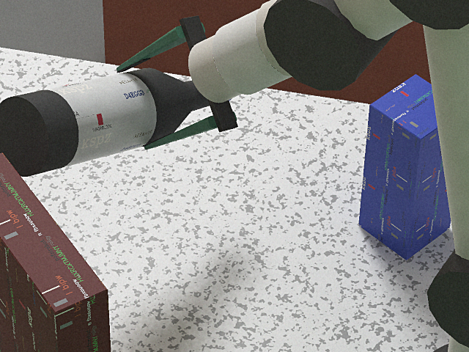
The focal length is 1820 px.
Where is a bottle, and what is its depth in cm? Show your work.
Pixel: (93, 119)
Endpoints: (92, 79), (111, 154)
Apparent size = √((111 − 92)² + (154 − 79)²) = 77 px
Real size ≈ 7.4 cm
Distance = focal length × real size / apparent size = 1820 × 7.4 / 77 = 174.9 cm
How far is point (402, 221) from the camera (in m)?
1.913
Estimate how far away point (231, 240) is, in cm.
196.3
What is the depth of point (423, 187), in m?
1.880
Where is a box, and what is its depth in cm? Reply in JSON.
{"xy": [404, 171], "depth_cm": 186.7}
